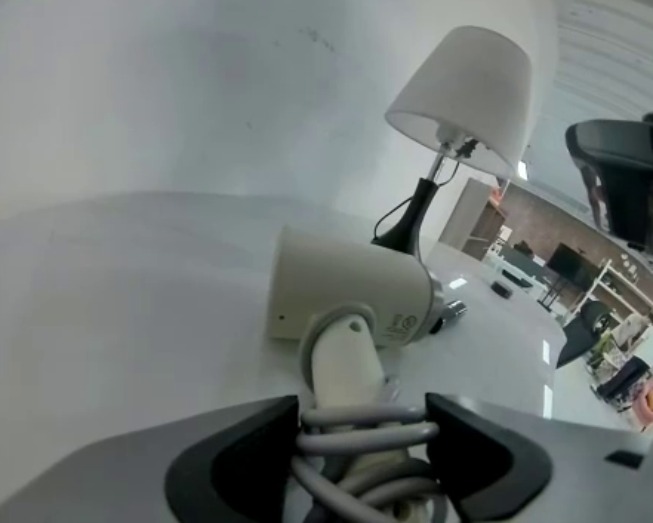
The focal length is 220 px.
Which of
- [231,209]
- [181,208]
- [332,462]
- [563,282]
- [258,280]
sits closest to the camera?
[332,462]

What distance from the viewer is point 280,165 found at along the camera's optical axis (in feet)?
1.423

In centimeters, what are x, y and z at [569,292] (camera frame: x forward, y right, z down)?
(276.3, 457.6, 44.9)

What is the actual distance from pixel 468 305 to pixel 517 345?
0.092 metres

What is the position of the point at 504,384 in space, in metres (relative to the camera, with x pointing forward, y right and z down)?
(0.154, 0.170, 0.117)

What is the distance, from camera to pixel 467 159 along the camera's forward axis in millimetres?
311

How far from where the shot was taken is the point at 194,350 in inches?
4.90

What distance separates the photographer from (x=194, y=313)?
0.494 feet

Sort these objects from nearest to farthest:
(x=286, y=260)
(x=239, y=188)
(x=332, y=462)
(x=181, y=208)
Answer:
(x=332, y=462), (x=286, y=260), (x=181, y=208), (x=239, y=188)

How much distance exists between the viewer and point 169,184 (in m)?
0.334

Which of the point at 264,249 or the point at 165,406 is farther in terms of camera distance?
the point at 264,249

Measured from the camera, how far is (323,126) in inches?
17.20

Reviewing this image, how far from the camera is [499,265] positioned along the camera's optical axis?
2.886 meters

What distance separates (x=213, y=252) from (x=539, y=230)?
5261 mm

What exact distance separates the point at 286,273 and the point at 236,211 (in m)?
0.266

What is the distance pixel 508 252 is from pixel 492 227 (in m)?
2.345

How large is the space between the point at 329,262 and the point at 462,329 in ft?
0.664

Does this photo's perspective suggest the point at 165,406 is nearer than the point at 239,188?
Yes

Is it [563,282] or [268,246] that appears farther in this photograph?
[563,282]

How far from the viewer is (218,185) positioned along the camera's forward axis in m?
0.387

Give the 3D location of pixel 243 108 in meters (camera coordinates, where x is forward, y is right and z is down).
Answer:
(0.338, -0.142, -0.254)

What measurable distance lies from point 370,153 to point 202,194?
15.61 inches

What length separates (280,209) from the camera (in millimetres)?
412
